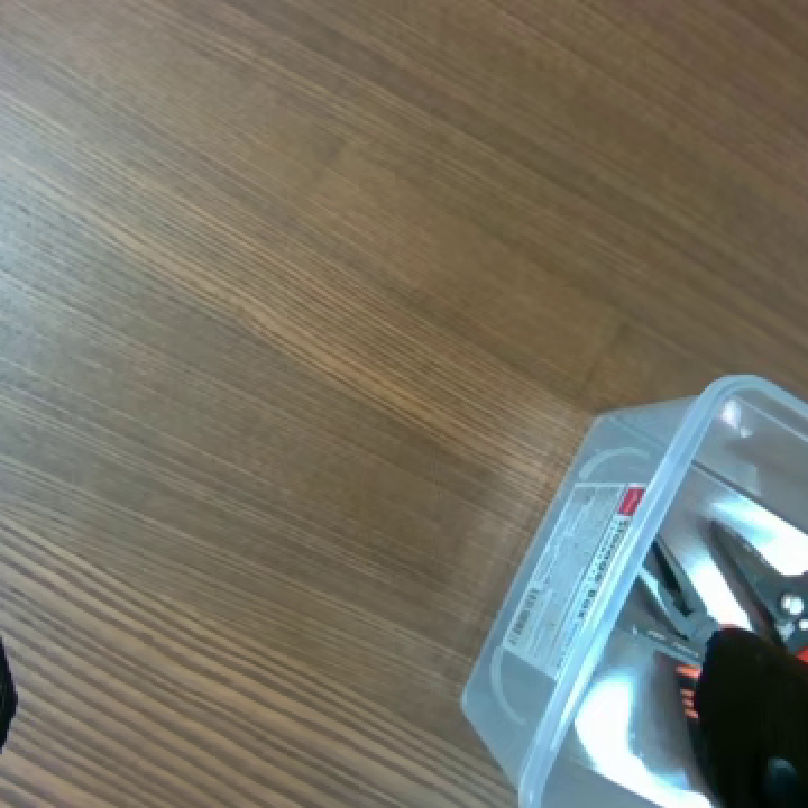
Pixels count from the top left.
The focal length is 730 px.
how far left or right do the fingers have to go to be in line with the white rectangular paper label at (600, 506)
[1] right 9.7cm [2] left 9.7cm
-> [1]
From the fingertips, how far forward (along the gripper axis) is the white rectangular paper label at (600, 506)?
[1] 17.6cm [2] 33.8cm
-> [1]
